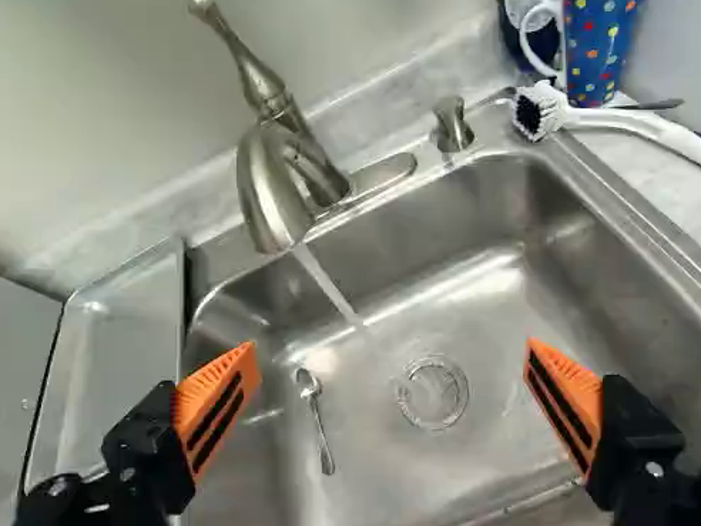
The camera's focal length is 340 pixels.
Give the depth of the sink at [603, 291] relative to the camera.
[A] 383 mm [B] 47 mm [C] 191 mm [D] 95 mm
[A]
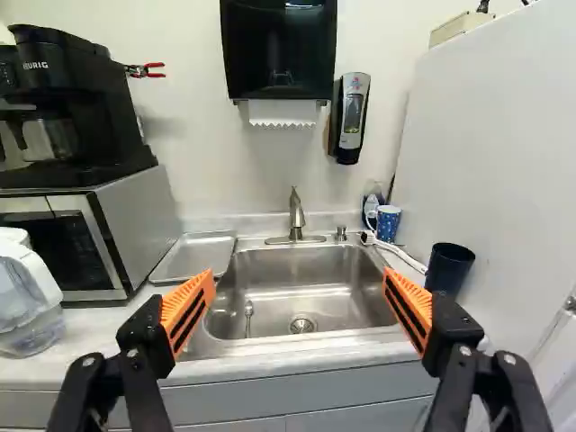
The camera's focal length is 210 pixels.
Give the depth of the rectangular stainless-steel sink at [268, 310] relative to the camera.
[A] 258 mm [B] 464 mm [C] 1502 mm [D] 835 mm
[D]
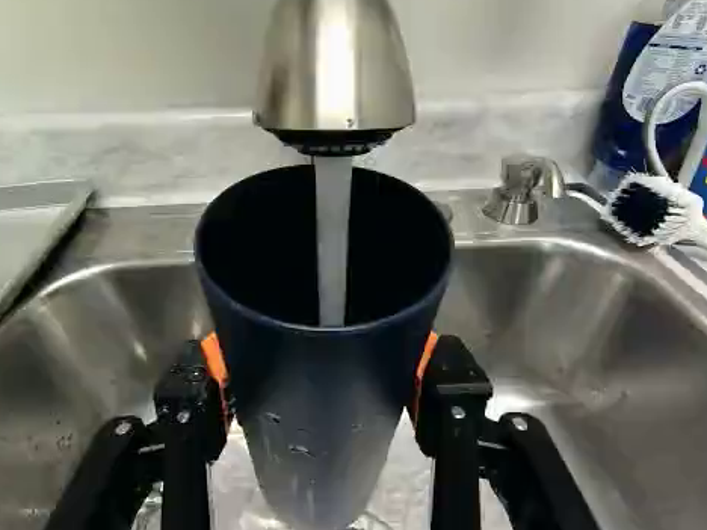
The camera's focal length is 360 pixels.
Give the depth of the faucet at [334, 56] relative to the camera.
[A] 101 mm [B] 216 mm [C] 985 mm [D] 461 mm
[A]
